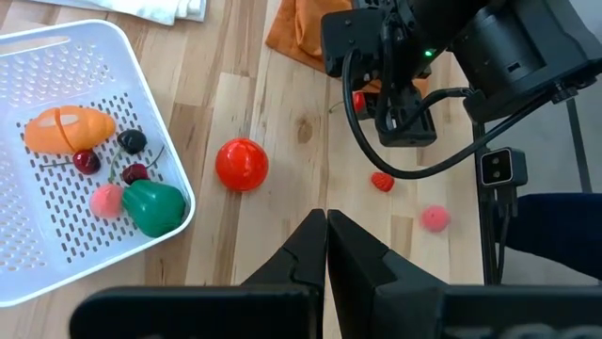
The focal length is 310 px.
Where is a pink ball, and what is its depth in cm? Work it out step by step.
Location: (435, 215)
Edge pixels: (435, 205), (435, 232)
Size in the image = 232 - 205 = 27 px
Real size ≈ 3.2 cm
Depth = focal length × real size / size in the image = 310 × 3.2 / 27 = 36.7 cm
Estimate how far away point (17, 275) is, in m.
0.229
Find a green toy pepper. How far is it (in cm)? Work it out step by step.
Location: (153, 201)
Edge pixels: (138, 180), (173, 229)
Size in the image = √((173 - 138)² + (229 - 180)²) = 60 px
Real size ≈ 5.7 cm
Depth = focal length × real size / size in the image = 310 × 5.7 / 60 = 29.4 cm
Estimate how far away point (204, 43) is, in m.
0.365
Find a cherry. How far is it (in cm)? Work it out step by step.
Location: (87, 160)
Edge pixels: (79, 170), (95, 153)
Size in the image = √((95 - 79)² + (170 - 153)²) = 23 px
Real size ≈ 2.1 cm
Depth = focal length × real size / size in the image = 310 × 2.1 / 23 = 28.3 cm
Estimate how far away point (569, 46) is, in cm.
17.4
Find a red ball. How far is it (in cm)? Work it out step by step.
Location: (241, 161)
Edge pixels: (215, 164), (268, 164)
Size in the image = 268 - 215 = 53 px
Real size ≈ 5.3 cm
Depth = focal length × real size / size in the image = 310 × 5.3 / 53 = 31.0 cm
